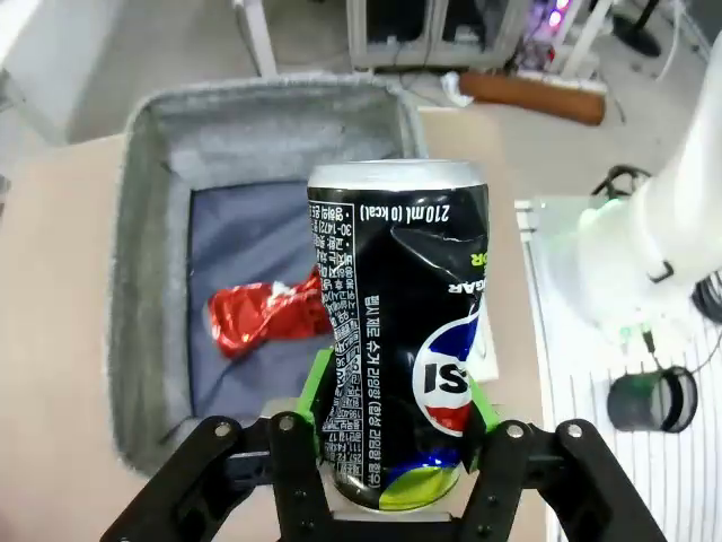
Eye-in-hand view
viewer distance to the basket @ (x=147, y=226) (centimeters) = 31
depth reading for the black-blue can @ (x=401, y=328) (centimeters) = 10
estimated depth of the surface at (x=117, y=53) (centimeters) = 154
depth offset the surface at (x=617, y=333) relative to the red can @ (x=265, y=315) (centimeters) = 16
viewer distance to the surface at (x=348, y=47) (centimeters) = 149
the surface at (x=558, y=438) camera range (centimeters) = 10
